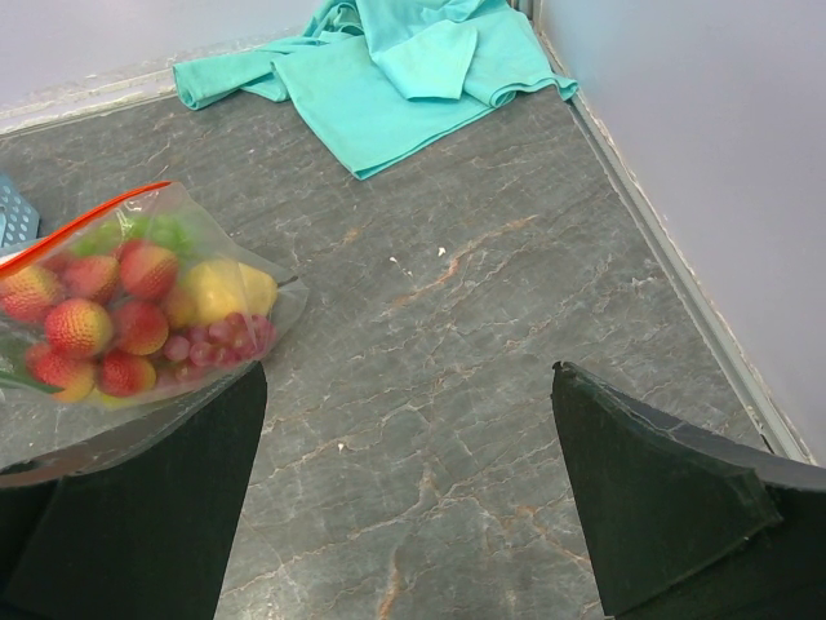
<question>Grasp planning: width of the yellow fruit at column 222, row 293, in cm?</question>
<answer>4.2</answer>
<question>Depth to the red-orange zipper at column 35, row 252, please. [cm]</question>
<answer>27.9</answer>
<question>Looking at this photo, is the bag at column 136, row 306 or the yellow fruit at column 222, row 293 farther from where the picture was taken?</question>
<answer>yellow fruit</answer>
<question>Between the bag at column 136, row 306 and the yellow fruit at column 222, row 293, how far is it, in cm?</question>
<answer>7.0</answer>
